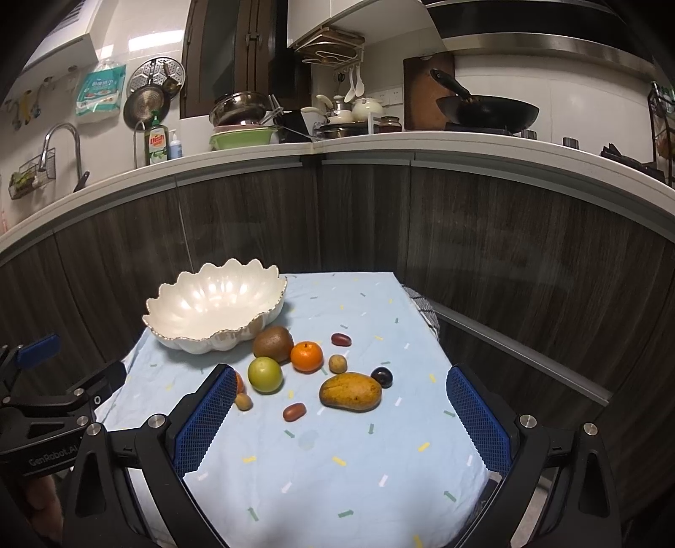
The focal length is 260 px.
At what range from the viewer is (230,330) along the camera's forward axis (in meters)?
0.344

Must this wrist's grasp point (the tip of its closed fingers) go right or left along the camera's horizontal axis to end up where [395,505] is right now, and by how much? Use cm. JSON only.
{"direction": "right", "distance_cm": 5.1}

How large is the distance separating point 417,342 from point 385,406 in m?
0.137

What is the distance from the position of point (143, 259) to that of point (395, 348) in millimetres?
669

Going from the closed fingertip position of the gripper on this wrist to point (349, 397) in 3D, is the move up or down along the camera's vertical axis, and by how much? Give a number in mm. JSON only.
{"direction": "down", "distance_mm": 88}

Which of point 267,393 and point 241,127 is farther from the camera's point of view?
point 241,127

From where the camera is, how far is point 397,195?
22.85 inches

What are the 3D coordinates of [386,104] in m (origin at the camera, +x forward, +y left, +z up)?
(1.046, -0.227, 0.932)

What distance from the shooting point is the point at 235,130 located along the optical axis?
80.4 cm

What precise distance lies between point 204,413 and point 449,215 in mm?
536

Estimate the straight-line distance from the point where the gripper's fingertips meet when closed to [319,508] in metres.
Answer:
0.183

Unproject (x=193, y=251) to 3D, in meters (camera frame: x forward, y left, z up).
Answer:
(0.649, 0.420, 0.112)

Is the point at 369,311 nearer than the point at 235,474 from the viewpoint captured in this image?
No

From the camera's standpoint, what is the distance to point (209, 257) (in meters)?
0.690

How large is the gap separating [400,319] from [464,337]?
21.2 centimetres

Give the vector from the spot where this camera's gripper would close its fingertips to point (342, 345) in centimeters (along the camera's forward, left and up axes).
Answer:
(28.0, -0.2, -5.0)

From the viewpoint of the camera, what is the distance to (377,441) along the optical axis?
10.05 inches

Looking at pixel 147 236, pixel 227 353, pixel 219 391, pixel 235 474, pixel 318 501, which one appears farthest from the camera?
pixel 147 236

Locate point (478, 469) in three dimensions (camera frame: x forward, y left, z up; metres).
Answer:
(0.201, -0.147, -0.192)

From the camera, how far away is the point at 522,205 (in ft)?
1.184

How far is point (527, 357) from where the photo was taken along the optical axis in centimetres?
43.0

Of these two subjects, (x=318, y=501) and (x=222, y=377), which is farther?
(x=318, y=501)

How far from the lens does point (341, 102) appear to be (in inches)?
43.29

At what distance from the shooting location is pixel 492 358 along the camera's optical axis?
1.663 ft

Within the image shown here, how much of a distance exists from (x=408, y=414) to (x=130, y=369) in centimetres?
45.5

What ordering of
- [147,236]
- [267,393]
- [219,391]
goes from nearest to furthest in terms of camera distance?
[219,391]
[267,393]
[147,236]

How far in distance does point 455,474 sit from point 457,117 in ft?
2.649
